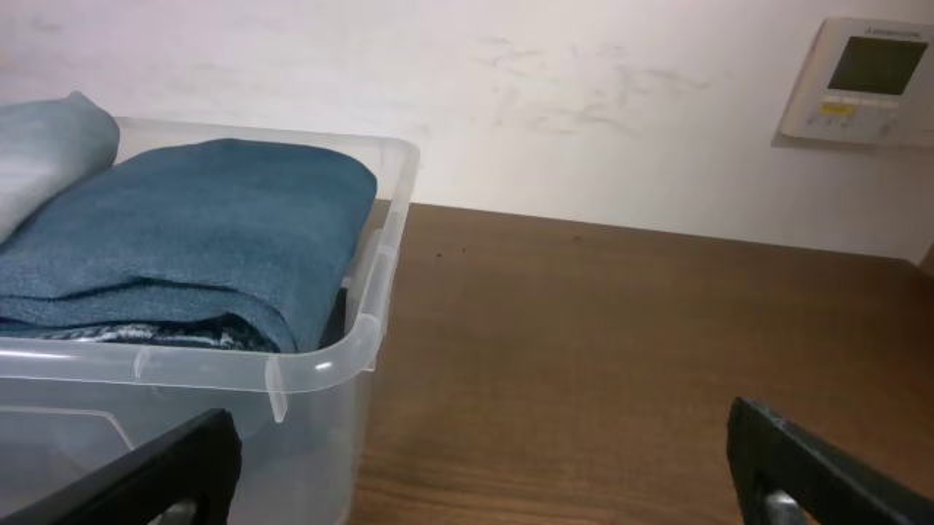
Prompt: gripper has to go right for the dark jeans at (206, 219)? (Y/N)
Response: N.

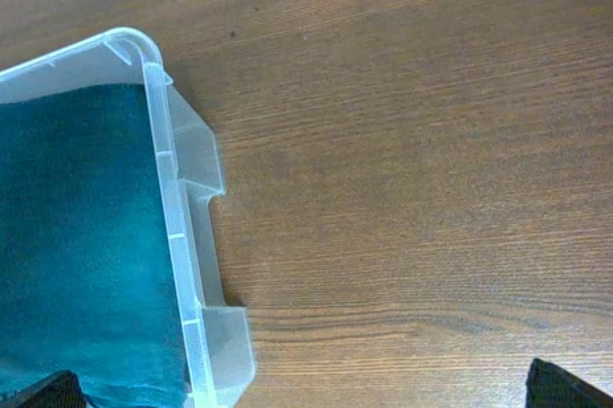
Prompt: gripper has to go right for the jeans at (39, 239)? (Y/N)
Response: N.

